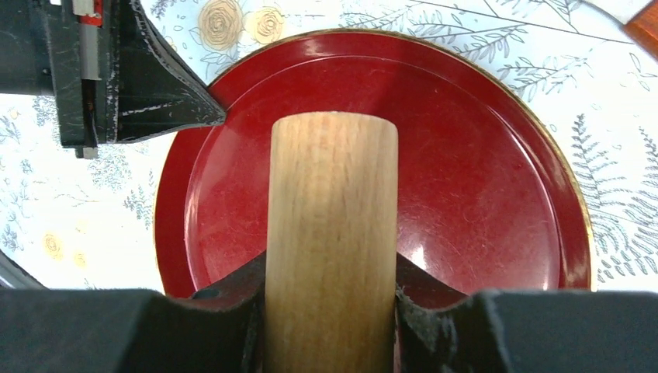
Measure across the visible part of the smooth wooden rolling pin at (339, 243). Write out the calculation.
Physical span ≈ 3.2 cm
Opposite edges: (268, 241), (395, 245)
Span in pixels = sqrt((395 - 268)^2 + (245 - 241)^2) = 127 px
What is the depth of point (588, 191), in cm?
19.3
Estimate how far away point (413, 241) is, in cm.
22.8
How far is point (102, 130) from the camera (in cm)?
18.6
